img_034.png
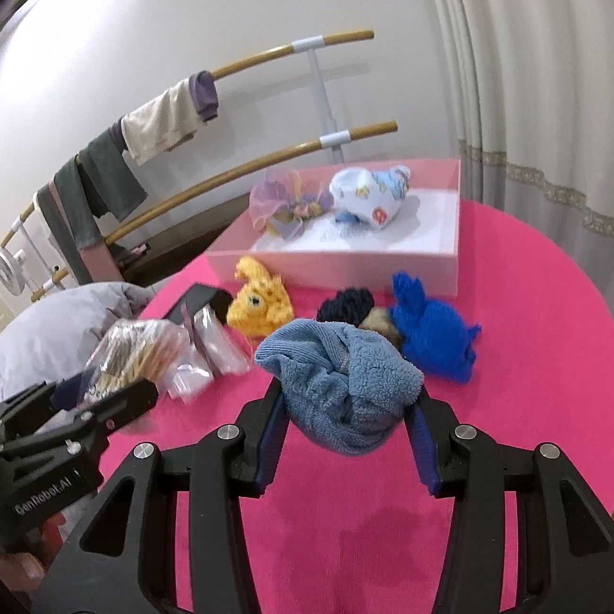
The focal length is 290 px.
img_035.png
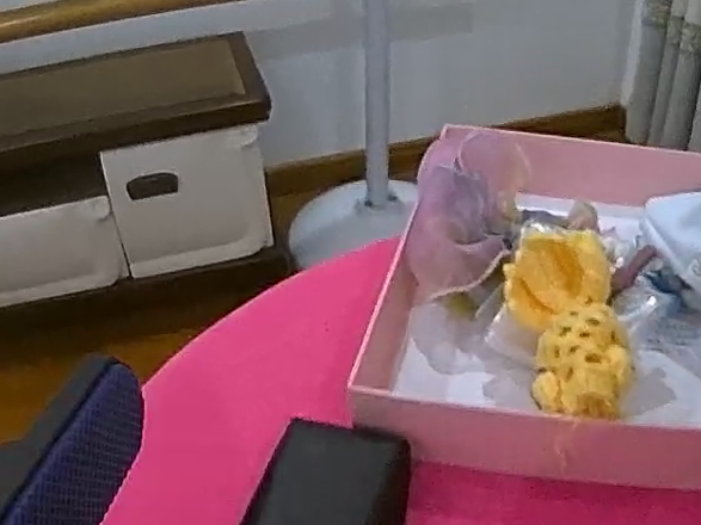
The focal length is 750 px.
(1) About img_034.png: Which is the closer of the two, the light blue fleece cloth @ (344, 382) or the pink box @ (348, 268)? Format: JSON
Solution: {"answer": "light blue fleece cloth"}
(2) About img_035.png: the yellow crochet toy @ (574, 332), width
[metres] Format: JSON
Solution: {"answer_m": 0.043}
